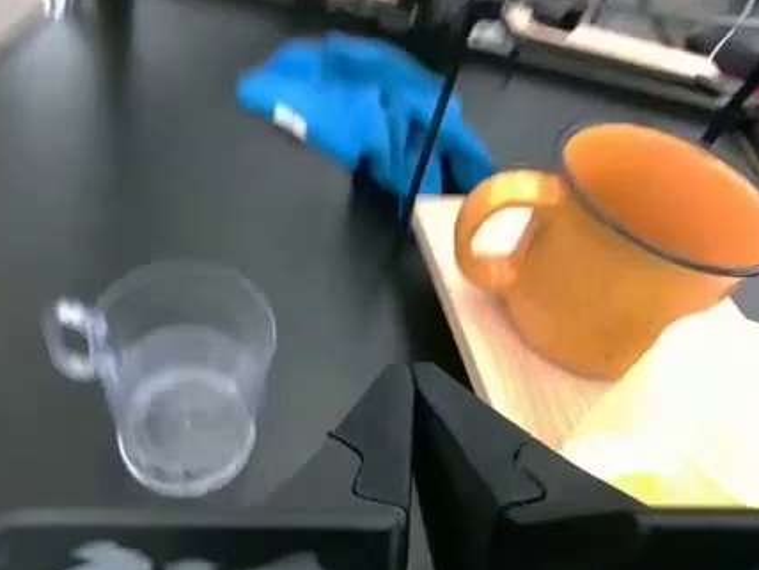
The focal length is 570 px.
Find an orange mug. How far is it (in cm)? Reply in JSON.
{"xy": [623, 233], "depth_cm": 23.0}
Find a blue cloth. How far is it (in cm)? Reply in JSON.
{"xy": [339, 87], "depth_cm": 50.2}
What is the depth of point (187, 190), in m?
0.399
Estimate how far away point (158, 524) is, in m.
0.034
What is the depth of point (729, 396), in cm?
19.0
